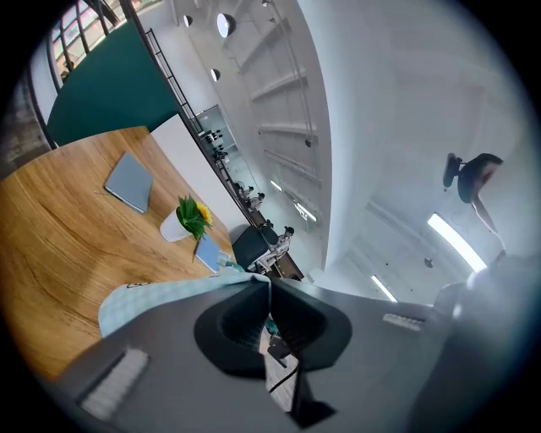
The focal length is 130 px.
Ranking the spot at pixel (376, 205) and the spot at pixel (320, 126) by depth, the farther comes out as the spot at pixel (376, 205).
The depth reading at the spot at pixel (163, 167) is 0.545 meters.
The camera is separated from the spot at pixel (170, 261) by 0.331 meters.
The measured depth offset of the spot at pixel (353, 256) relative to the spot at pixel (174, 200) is 3.391 meters.
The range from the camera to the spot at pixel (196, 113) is 3.846 meters.
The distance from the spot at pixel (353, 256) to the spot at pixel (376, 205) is 2.410 meters.
